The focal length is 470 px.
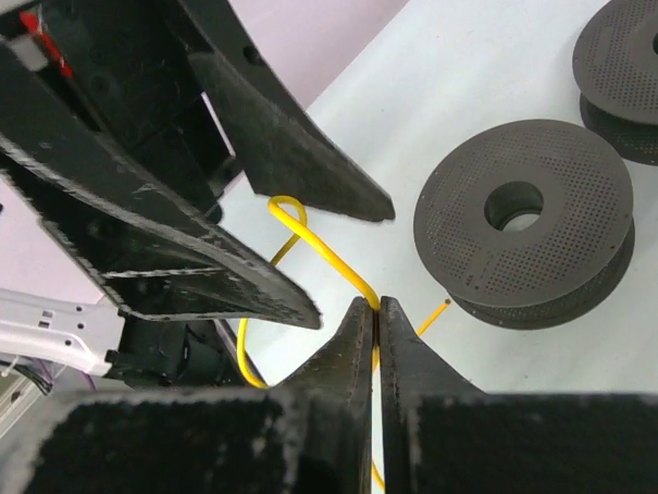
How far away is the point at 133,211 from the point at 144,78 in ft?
0.203

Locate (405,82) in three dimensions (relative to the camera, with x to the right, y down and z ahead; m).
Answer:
(0.113, -0.241, 0.679)

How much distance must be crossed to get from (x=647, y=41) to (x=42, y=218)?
0.509m

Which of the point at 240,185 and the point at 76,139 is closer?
the point at 76,139

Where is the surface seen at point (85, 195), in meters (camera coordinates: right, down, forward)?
(-0.069, -0.015, 0.142)

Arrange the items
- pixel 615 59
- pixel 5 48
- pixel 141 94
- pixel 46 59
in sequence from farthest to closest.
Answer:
pixel 615 59, pixel 141 94, pixel 46 59, pixel 5 48

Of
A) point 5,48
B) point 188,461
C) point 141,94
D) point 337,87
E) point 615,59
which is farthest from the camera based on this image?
point 337,87

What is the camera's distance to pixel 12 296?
46.2 cm

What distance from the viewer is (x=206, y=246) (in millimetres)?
150

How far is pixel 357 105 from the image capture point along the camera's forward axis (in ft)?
2.337

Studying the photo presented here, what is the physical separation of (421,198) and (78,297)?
24.59 inches

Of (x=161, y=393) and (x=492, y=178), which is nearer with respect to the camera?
(x=161, y=393)

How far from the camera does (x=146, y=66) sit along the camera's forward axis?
0.586 feet

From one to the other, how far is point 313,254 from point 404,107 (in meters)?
0.245

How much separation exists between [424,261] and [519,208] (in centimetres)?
11.9

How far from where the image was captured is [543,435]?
31mm

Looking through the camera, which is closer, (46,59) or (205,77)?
(46,59)

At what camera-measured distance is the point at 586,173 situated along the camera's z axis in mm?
392

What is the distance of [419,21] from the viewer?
2.387 ft

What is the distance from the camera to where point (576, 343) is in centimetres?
39.4

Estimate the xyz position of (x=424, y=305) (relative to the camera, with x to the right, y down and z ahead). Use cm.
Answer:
(10.4, 6.3, 49.4)

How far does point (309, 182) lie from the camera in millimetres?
197

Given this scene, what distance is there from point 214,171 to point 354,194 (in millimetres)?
72
